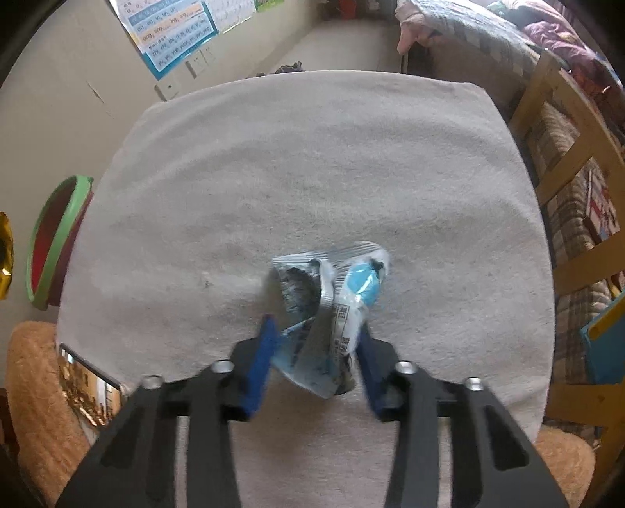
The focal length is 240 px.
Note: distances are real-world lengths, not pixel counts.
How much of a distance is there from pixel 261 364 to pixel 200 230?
0.131m

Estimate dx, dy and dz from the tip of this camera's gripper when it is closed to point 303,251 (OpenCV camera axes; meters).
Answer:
(-0.008, -0.045, 0.030)

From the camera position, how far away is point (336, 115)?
196mm

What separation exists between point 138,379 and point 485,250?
291 millimetres

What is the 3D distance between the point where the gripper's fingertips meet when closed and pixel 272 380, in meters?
0.044

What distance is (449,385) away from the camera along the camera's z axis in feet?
0.231

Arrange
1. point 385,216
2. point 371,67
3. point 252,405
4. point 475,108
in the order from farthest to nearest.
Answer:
1. point 371,67
2. point 475,108
3. point 385,216
4. point 252,405

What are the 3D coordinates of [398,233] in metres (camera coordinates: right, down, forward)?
(0.057, -0.021, 0.154)

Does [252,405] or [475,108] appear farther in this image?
[475,108]

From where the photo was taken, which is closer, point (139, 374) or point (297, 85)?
point (139, 374)

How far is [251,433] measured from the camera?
0.125m

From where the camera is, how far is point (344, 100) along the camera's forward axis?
203 mm

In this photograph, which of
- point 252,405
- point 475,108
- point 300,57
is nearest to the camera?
point 252,405

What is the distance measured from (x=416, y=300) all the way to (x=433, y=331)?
0.022 metres

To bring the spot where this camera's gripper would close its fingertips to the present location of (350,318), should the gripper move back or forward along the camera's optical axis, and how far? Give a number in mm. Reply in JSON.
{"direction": "back", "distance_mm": 29}

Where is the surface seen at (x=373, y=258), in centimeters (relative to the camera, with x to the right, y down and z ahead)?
(3.2, -0.3, 12.5)

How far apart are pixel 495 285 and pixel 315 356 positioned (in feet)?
0.432

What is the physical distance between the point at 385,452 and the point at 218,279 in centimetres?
16.2

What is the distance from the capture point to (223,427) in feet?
0.174

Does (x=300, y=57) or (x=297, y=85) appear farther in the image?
(x=300, y=57)

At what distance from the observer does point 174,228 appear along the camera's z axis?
181mm

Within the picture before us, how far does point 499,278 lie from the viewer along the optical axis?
134mm

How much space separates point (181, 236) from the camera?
0.177 m

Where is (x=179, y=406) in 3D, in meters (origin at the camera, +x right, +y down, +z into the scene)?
(-0.046, 0.049, 0.062)

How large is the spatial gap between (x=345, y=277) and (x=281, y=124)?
0.171 metres

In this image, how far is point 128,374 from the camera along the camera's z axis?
0.146 metres

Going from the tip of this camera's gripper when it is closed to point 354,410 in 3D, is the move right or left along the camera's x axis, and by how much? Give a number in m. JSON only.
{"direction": "right", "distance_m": 0.023}
